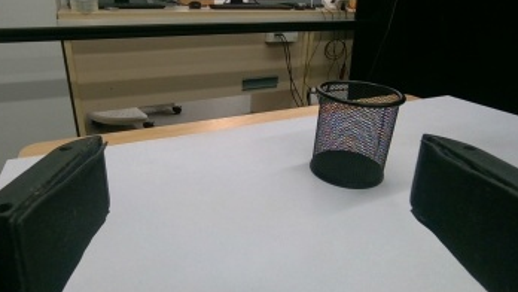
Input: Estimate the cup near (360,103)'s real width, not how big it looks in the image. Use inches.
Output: 3 inches
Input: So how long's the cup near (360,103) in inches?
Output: 5 inches
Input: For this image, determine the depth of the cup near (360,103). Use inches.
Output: 12 inches
